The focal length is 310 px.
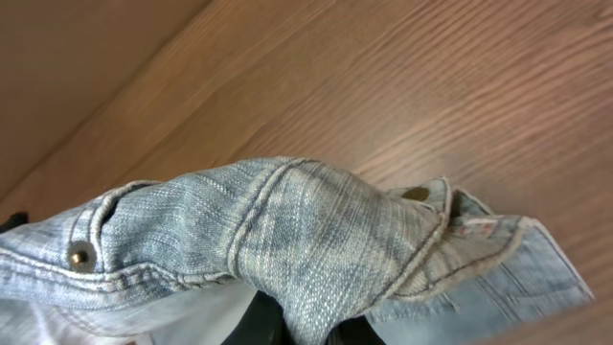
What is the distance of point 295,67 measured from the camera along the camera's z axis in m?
0.427

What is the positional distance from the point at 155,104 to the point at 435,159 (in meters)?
0.455

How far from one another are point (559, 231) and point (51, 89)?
2.353 ft

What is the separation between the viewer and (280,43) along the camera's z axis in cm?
44.5

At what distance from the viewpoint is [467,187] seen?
12.47 inches

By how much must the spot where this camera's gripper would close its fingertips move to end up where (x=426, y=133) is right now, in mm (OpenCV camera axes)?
(136, -76, 248)

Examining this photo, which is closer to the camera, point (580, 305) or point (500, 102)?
point (580, 305)

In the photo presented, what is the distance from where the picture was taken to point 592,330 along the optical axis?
10.26 inches

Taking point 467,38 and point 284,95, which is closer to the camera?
point 467,38

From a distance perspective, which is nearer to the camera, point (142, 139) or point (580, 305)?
point (580, 305)

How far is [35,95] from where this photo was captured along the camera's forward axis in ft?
1.662

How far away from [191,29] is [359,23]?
29.8 centimetres

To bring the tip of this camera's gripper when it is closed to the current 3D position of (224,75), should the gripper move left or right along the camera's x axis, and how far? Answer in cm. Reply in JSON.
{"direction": "left", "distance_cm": 12.2}

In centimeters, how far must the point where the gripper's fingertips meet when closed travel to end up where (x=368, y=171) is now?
28.0

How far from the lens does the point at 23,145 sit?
1.916 ft

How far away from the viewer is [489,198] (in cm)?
30.7

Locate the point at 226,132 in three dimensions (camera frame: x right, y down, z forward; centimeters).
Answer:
(-11.4, -5.7, 45.8)

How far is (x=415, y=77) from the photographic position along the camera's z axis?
35.8 cm

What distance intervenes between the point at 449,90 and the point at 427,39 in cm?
6.9

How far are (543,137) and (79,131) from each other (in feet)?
2.464

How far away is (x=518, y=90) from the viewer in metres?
0.312

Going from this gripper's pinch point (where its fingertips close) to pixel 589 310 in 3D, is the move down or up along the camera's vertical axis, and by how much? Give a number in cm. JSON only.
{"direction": "down", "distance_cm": 8.4}

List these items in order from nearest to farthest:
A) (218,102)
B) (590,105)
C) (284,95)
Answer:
(590,105) → (284,95) → (218,102)

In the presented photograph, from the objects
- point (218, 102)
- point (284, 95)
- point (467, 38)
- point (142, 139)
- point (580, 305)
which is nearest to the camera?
point (580, 305)

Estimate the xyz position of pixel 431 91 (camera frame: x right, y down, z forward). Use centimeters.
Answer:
(14.3, -8.9, 34.7)

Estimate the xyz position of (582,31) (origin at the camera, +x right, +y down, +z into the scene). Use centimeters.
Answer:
(27.0, -13.6, 29.9)

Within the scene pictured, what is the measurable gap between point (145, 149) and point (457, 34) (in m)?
0.491
